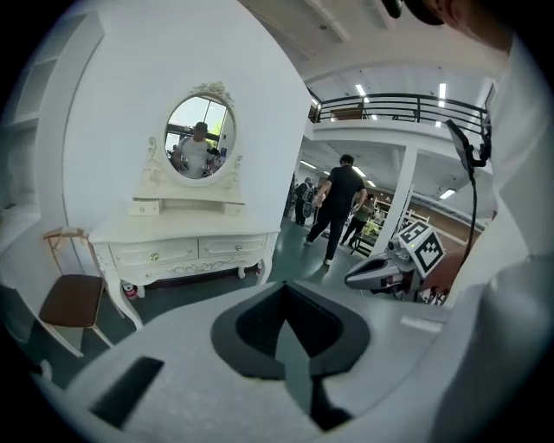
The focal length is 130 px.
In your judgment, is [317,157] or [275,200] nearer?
[275,200]

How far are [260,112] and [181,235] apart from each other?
3.605 ft

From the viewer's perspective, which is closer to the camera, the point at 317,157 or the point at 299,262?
the point at 299,262

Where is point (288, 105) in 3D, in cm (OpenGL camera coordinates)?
(9.0, 113.7, -104.6)

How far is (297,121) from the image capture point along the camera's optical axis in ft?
3.923

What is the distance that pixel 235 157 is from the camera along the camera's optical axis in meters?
0.916

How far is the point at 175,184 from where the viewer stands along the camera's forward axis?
728 millimetres

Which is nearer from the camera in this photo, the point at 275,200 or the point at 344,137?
the point at 275,200

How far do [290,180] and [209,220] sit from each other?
1.027m

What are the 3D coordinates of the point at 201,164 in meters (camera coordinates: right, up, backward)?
(-0.566, 0.404, -0.821)

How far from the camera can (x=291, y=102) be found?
104.5 cm

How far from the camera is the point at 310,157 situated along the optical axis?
4498 mm

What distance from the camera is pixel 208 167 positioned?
857 mm

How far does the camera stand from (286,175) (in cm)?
138.9

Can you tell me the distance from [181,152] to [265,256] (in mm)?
925

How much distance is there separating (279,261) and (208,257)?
1.317 metres

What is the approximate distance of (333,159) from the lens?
4.386 meters

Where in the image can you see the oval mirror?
[200,138]
